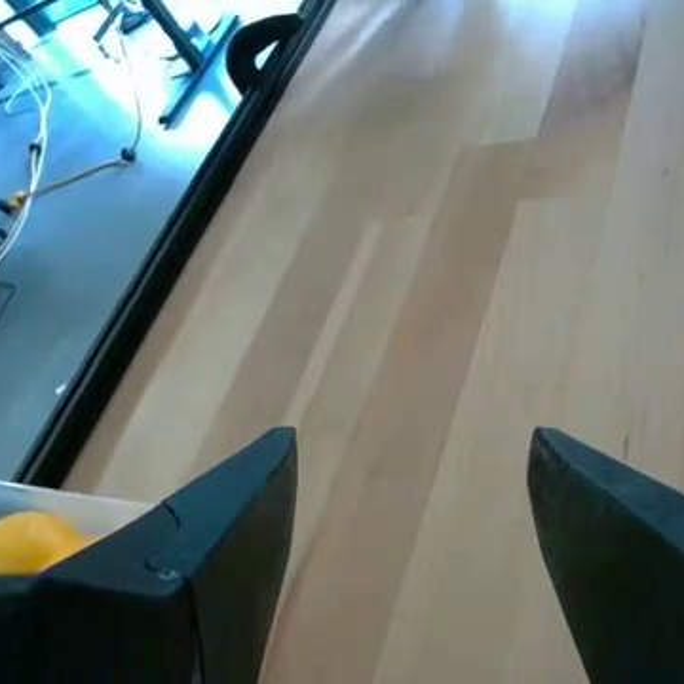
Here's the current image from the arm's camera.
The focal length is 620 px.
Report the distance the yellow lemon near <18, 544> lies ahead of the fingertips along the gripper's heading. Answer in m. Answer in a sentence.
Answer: For the fingertips to be even with the yellow lemon near <18, 544>, the arm must advance 0.141 m.
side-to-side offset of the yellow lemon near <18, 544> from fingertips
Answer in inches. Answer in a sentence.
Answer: The side-to-side move that centers the gripper on the yellow lemon near <18, 544> is 6.8 in left.
